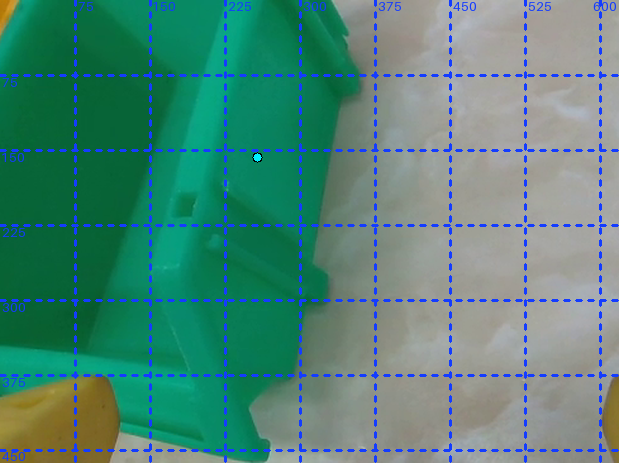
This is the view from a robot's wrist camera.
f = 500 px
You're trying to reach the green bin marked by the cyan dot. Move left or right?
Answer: left
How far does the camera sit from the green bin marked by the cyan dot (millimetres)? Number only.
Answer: 149
